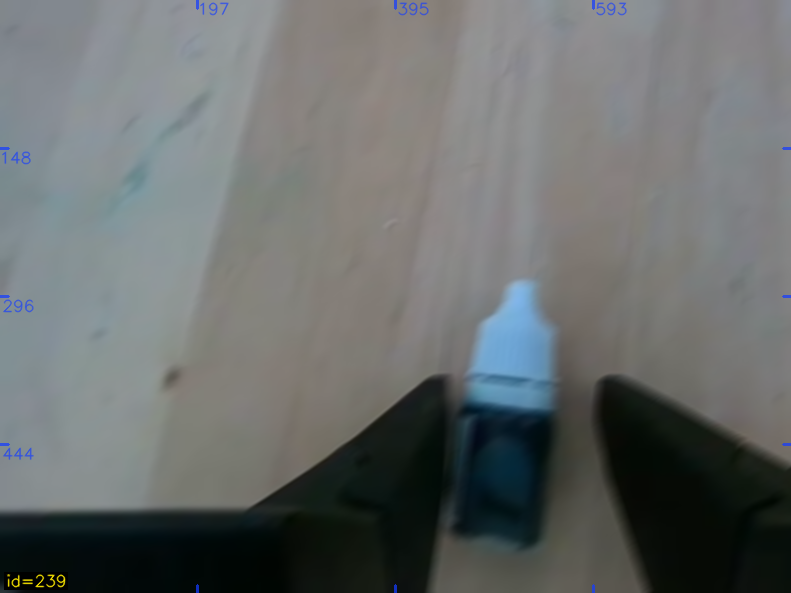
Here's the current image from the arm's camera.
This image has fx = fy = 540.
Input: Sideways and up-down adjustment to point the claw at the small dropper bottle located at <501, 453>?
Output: 0.2 inches to the left and 0.1 inches down, then it's aligned.
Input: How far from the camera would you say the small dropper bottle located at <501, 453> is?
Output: Roughly 3.7 inches from the viewpoint.
